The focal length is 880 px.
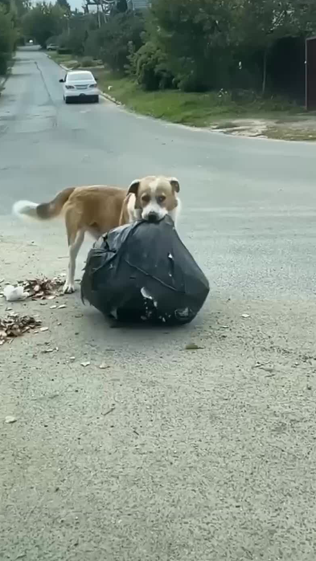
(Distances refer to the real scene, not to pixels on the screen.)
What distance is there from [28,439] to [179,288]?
177 centimetres

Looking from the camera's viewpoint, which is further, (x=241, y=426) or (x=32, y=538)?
(x=241, y=426)

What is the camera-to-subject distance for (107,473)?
3.98 m

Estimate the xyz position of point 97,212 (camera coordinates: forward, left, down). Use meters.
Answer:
(6.93, 0.48, -0.54)

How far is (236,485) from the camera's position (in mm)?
3811

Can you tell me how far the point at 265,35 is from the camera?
29780 millimetres

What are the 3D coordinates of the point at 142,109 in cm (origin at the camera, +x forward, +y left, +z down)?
(3311, 60, -646)

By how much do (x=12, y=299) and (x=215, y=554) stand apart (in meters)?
3.98

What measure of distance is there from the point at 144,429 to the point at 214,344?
1327 millimetres

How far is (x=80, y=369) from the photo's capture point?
5313 mm

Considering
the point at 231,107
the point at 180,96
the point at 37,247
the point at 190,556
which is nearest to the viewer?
the point at 190,556

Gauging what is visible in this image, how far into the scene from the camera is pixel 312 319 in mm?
6145

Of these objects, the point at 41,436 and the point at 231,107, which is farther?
the point at 231,107

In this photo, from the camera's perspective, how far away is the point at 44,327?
20.3 ft

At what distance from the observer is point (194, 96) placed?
33.3 m

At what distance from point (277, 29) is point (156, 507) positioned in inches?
1097

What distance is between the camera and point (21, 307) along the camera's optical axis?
6.73 metres

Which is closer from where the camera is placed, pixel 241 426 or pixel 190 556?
pixel 190 556

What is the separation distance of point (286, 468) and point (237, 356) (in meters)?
1.49

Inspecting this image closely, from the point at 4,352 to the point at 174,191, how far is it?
1.83 meters

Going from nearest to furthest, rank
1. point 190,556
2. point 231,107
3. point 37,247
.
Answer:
point 190,556
point 37,247
point 231,107

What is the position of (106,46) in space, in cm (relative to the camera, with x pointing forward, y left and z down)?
(5924, 349, -1580)

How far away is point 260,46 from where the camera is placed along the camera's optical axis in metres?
30.3
